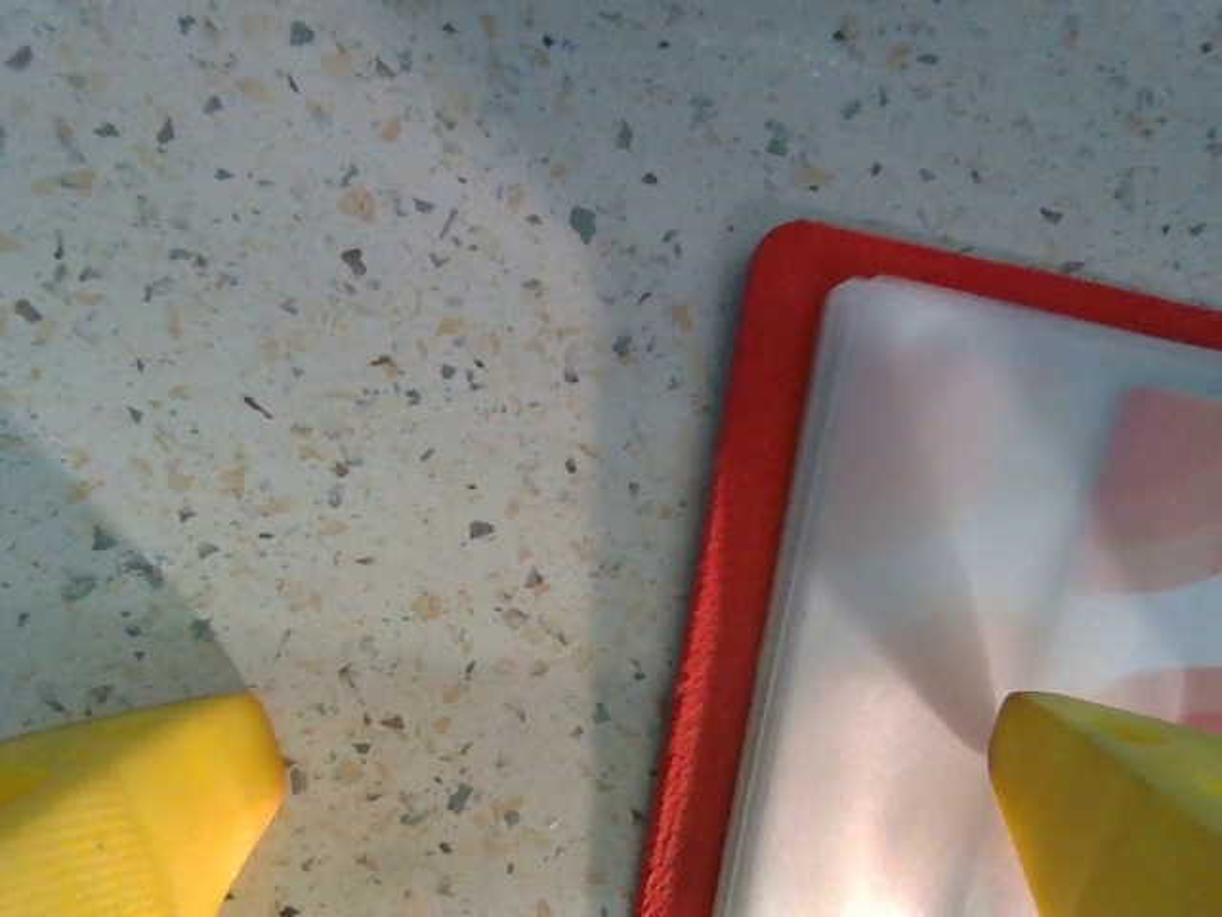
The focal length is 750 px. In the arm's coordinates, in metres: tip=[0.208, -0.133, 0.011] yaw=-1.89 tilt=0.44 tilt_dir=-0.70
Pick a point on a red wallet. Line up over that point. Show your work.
Red wallet: at (736, 574)
Where the gripper would land: (615, 717)
Gap right in the picture ≈ 0.016 m
Gap up in the picture ≈ 0.019 m
Picture right, in the arm's axes = (cos(yaw), sin(yaw)) = (cos(-1.89), sin(-1.89)) = (-0.314, -0.949)
Picture up, in the arm's axes = (-sin(yaw), cos(yaw)) = (0.949, -0.314)
Move = gap right · picture right + gap up · picture up = 0.016 · (-0.314, -0.949) + 0.019 · (0.949, -0.314) = (0.013, -0.021) m
Goal = tip + move = (0.208, -0.133) + (0.013, -0.021) = (0.221, -0.154) m
Length of the move = √(0.013² + (-0.021)²) = 0.025 m
Lined up before moving (within 0.02 m)? 0.025 ≥ 0.02, so no
